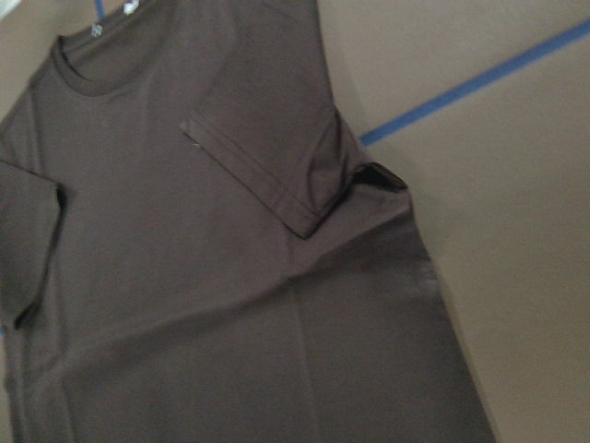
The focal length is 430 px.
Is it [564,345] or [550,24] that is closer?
[564,345]

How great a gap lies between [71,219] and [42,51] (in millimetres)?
224

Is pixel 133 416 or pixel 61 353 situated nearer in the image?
pixel 133 416

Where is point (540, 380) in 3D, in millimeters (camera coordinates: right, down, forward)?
(154, 101, 267)

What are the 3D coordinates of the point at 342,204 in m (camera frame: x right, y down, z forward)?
(0.036, -0.012, 0.334)

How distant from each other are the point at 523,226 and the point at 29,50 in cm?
59.2

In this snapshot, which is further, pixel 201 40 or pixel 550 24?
pixel 201 40

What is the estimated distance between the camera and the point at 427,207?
1.008ft

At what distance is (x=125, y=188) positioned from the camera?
0.44 metres

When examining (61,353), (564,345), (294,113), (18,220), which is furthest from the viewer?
(18,220)

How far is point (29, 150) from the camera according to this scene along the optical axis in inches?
20.20

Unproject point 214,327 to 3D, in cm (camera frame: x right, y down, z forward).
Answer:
(-7.2, 9.4, 37.3)

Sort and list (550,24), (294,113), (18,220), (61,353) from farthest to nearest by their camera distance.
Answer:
(18,220) > (61,353) > (294,113) > (550,24)

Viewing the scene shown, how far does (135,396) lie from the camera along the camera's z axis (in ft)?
1.32

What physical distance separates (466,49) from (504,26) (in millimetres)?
28

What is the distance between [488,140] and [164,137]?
29.3 cm

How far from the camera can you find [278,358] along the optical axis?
1.128 feet

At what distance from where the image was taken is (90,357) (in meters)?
0.43

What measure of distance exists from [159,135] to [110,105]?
84 millimetres

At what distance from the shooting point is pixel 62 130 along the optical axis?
19.33 inches

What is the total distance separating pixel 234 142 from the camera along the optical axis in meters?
0.38

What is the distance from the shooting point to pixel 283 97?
1.205ft

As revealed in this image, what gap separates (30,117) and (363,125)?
0.42 m
